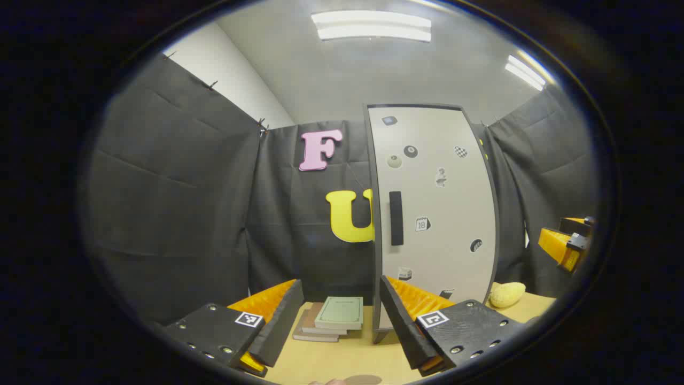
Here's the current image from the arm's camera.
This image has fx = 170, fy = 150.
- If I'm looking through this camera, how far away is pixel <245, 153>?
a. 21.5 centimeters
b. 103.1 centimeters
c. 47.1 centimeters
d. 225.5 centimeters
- b.
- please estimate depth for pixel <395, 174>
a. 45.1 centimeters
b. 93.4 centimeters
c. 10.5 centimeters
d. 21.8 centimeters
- a.
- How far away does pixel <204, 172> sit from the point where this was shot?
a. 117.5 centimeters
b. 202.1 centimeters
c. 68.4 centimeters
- c.
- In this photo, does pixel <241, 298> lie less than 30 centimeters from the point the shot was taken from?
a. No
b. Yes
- a.
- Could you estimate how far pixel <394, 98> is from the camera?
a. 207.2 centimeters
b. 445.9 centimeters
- a.
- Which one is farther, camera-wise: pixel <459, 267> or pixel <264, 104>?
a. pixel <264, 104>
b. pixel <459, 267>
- a.
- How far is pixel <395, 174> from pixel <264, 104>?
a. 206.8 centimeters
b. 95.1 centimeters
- a.
